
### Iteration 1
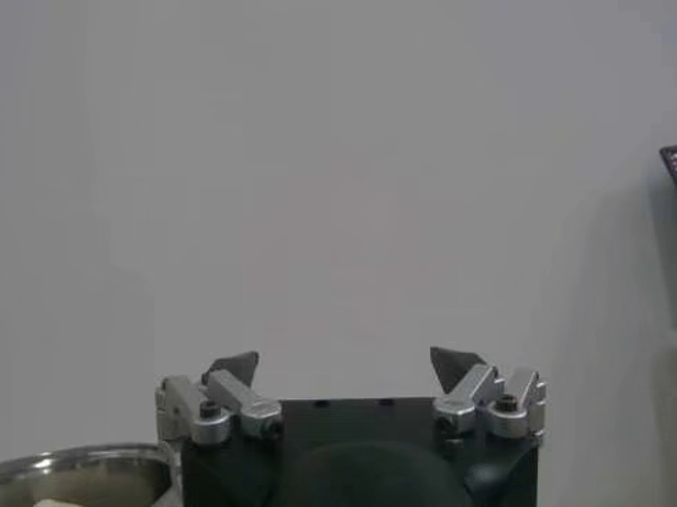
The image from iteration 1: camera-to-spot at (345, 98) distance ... 0.646 metres.

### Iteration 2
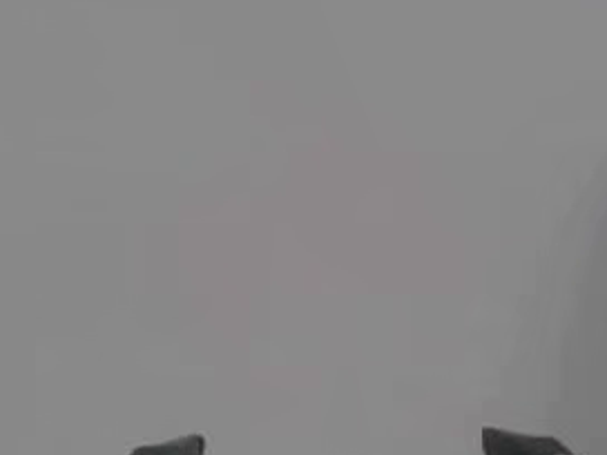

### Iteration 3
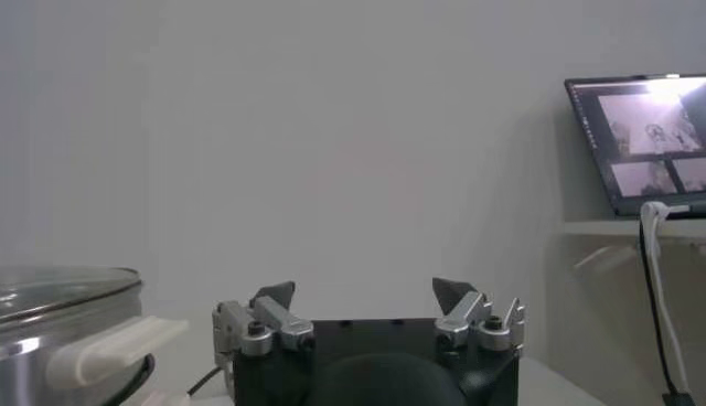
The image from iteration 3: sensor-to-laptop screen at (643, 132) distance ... 0.620 metres.
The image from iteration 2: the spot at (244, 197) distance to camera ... 0.613 metres.
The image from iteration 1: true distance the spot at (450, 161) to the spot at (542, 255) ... 0.184 metres.
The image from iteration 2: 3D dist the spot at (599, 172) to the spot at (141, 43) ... 0.410 metres.
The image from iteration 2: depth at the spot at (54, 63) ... 0.615 metres.
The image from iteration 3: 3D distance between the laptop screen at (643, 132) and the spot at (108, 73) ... 0.895 metres.
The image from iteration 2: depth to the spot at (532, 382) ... 0.616 metres.
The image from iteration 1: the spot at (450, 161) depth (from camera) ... 0.643 metres.
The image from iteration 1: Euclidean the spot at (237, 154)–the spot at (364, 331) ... 0.302 metres.
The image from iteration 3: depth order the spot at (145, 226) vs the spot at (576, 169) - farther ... The spot at (576, 169).
